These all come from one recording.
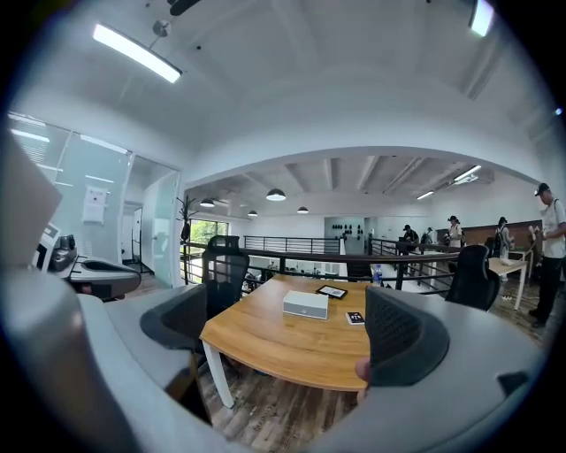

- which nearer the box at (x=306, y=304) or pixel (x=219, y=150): box at (x=306, y=304)
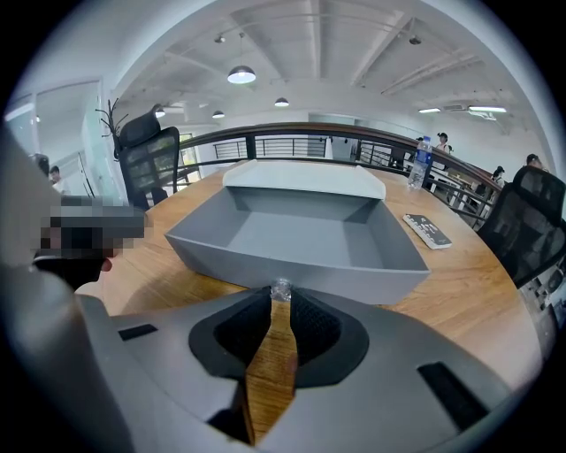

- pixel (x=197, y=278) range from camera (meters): 0.13
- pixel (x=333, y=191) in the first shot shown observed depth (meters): 6.07
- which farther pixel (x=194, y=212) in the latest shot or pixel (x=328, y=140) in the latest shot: pixel (x=328, y=140) in the latest shot
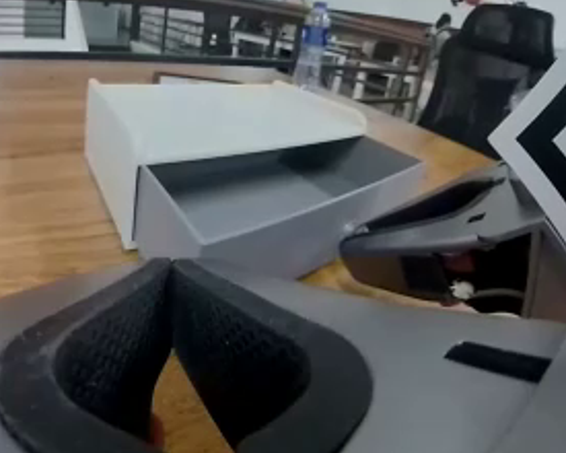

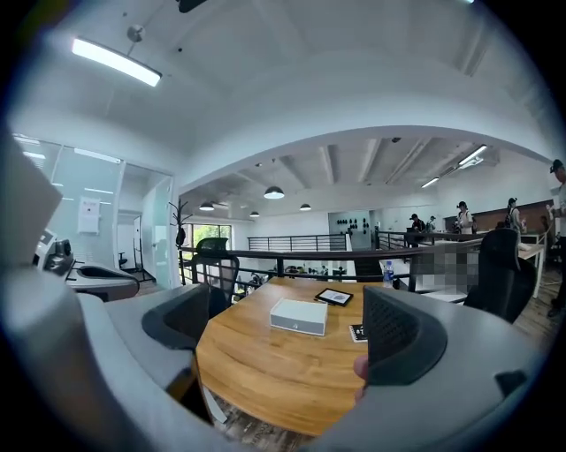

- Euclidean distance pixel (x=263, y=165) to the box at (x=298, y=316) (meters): 4.61
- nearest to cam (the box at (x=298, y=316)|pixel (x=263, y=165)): box at (x=298, y=316)
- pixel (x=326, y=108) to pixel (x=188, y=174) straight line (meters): 2.43
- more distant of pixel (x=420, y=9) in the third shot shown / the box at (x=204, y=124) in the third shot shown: pixel (x=420, y=9) in the third shot shown
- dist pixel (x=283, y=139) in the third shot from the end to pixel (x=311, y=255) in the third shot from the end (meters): 6.14
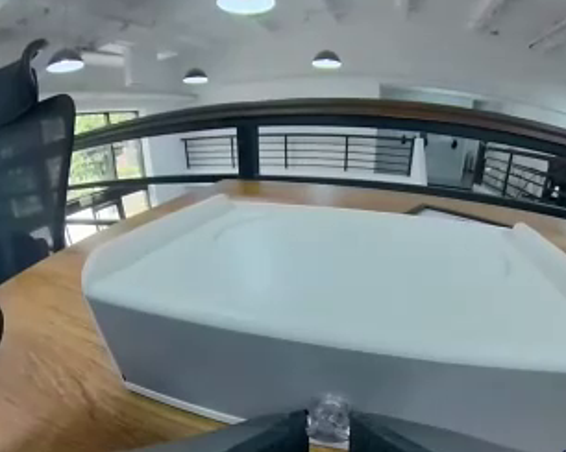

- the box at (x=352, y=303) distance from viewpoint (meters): 0.11
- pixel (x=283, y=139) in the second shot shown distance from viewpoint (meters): 5.12
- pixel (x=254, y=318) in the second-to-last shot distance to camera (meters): 0.59
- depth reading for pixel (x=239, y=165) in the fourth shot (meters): 1.68
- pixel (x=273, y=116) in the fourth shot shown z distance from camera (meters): 1.42
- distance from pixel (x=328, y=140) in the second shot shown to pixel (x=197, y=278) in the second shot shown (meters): 5.90
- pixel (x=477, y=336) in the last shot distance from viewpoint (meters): 0.08
